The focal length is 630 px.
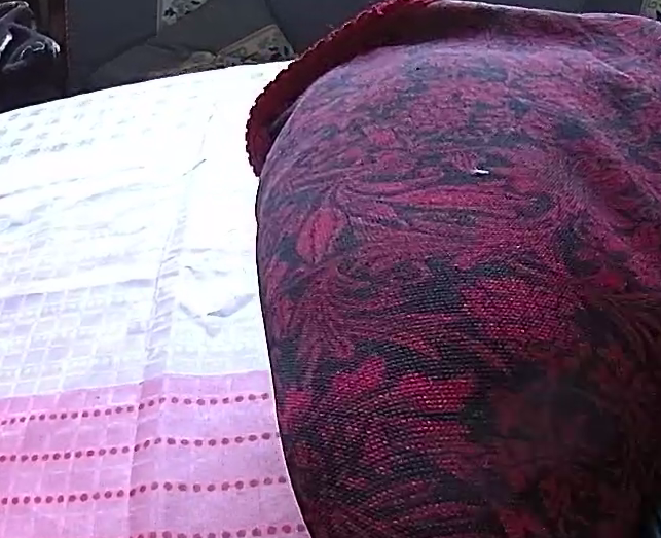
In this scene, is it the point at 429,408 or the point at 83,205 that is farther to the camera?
the point at 83,205

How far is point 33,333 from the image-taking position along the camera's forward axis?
0.304 meters

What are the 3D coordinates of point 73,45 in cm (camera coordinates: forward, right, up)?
(124.2, -58.9, 48.2)

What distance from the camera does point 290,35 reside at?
4.129 feet

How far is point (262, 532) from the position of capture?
0.698 feet

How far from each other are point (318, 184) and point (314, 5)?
1207 millimetres

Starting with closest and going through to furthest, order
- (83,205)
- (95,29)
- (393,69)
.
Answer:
(393,69)
(83,205)
(95,29)

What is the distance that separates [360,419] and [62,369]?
0.233 m

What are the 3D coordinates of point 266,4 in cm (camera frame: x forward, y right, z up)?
(122.0, -15.9, 53.6)

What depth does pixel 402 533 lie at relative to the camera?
84 mm

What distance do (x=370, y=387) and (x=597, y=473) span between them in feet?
0.127

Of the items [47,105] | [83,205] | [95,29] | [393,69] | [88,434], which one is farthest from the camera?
[95,29]

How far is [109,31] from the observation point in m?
1.240

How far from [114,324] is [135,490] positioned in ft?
0.321

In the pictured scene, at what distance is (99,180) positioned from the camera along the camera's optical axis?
418mm

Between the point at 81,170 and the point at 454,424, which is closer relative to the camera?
the point at 454,424

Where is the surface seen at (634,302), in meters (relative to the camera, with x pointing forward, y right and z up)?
(0.103, 0.054, -0.005)

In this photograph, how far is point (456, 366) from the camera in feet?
0.314

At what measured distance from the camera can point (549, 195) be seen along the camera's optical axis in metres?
0.119

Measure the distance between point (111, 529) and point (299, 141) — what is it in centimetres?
16.0

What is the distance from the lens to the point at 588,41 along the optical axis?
17.6 cm

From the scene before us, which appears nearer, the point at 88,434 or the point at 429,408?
the point at 429,408
